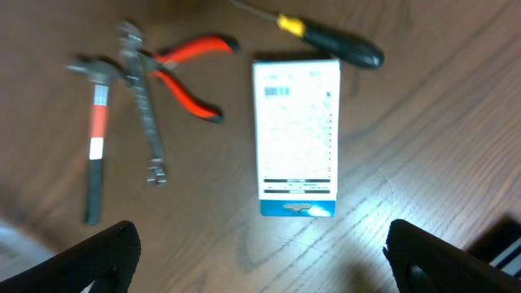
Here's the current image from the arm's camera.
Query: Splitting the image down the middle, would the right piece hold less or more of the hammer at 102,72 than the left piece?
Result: less
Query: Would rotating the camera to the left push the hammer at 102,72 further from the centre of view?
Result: no
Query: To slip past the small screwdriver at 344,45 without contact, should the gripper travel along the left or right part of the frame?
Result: left
